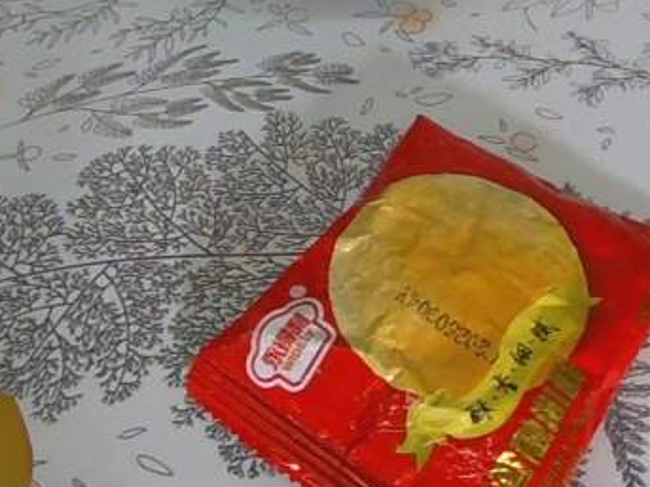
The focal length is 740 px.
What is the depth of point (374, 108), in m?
0.232
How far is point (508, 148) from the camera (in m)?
0.221
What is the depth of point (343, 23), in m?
0.259
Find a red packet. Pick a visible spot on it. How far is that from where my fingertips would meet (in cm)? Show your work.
Where the fingertips would meet: at (395, 427), depth ≈ 9.3 cm
Red packet: at (429, 368), depth ≈ 15.8 cm
Ahead = object depth - fingertip depth = 15.8 - 9.3 = 6.5 cm
Right of the fingertips ≈ 0.8 cm
Down from the fingertips ≈ 1.2 cm
Straight-line distance = √(ahead² + right² + down²) = √(6.5² + 0.8² + 1.2²) = 6.7 cm
